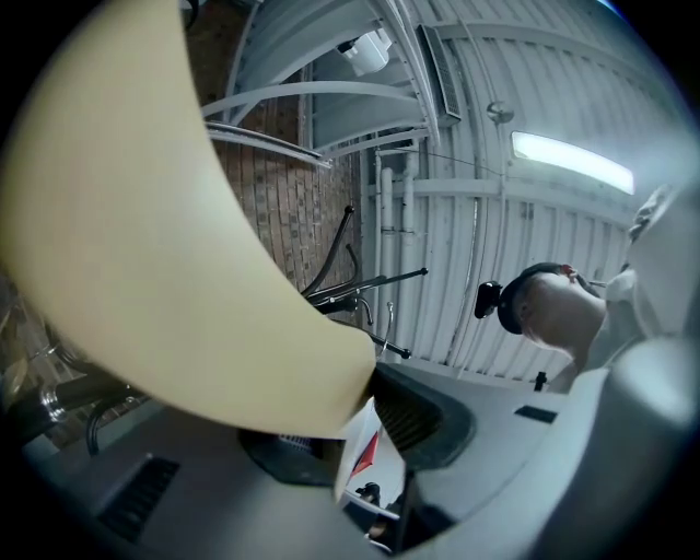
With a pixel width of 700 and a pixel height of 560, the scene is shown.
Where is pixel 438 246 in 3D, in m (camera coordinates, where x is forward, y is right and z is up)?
(1.496, 0.850, 0.342)

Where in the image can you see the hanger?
(164, 219)

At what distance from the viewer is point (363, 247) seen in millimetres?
1556

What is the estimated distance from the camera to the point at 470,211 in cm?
124.7

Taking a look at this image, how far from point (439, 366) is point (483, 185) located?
75.41 inches

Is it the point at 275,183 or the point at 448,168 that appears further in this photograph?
the point at 448,168

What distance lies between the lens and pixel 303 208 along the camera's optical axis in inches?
34.73

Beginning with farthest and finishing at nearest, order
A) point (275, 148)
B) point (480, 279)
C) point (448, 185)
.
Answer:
point (480, 279), point (448, 185), point (275, 148)

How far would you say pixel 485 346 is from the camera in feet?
4.66

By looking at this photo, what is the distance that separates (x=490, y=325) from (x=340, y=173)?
1.97m

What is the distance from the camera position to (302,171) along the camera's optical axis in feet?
2.68

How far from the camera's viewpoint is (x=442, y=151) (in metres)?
1.20

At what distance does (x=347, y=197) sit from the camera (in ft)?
3.98

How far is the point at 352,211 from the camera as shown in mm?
357

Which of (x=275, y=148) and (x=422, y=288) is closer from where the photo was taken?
(x=275, y=148)

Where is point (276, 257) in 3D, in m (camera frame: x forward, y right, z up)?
(0.790, -0.382, 0.121)

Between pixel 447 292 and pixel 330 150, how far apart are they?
1.64 metres

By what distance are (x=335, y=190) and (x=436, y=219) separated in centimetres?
99.6
